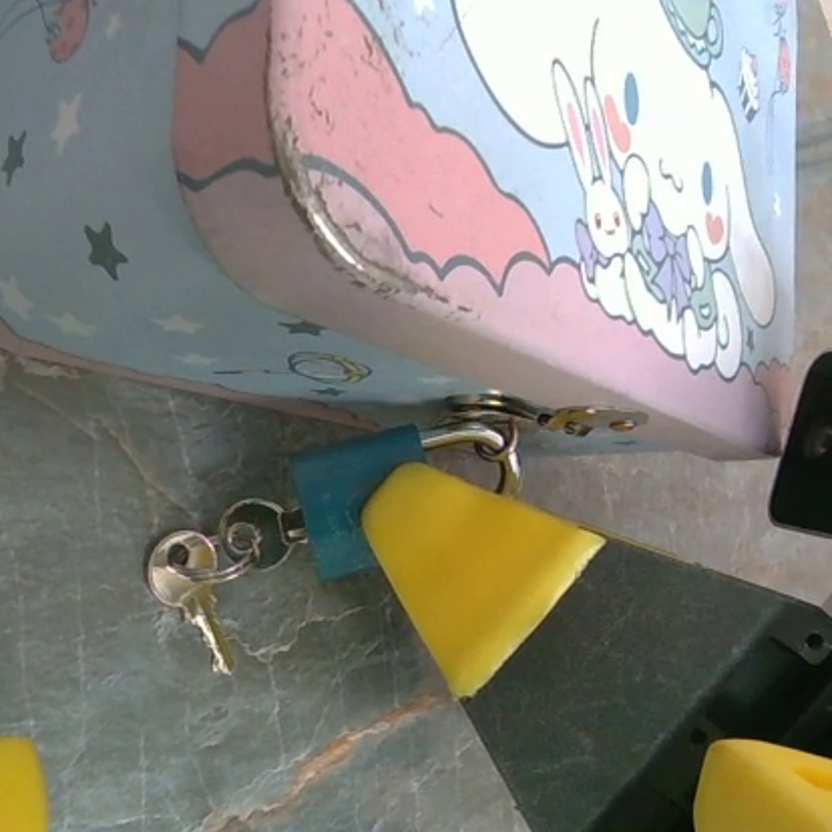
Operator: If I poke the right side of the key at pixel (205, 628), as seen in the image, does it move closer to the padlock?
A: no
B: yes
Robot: A
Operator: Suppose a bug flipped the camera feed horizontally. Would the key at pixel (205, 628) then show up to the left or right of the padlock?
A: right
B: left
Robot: A
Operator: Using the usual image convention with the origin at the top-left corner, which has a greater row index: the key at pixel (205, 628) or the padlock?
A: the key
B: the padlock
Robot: A
